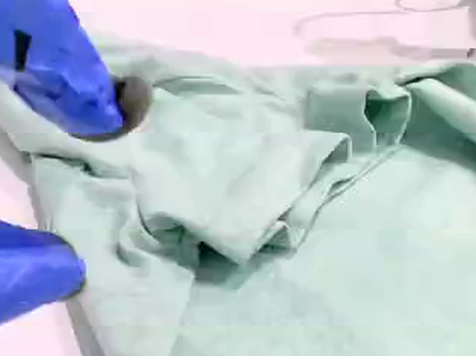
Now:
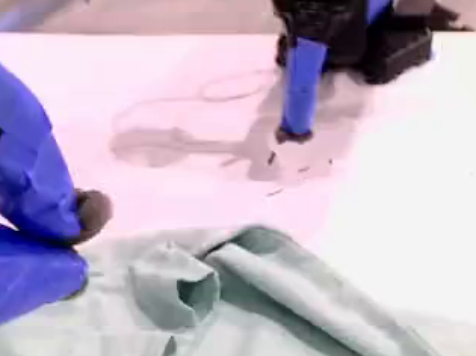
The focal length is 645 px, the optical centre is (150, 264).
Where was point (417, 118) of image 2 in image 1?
out of view
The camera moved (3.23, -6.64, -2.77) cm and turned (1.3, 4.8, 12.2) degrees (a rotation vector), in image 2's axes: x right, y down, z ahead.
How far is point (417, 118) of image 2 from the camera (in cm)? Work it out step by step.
Same point in image 1: out of view, so can't triangulate
Estimated depth: about 39.5 cm
